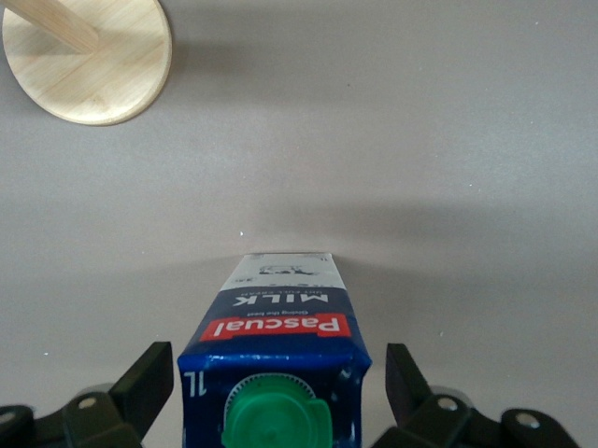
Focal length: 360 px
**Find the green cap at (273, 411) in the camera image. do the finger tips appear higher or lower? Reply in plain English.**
In the camera image, the finger tips appear higher than the green cap at (273, 411).

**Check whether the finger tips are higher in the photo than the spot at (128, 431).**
Yes.

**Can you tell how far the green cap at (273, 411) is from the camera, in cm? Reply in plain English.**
Somewhere near 11.5 cm.

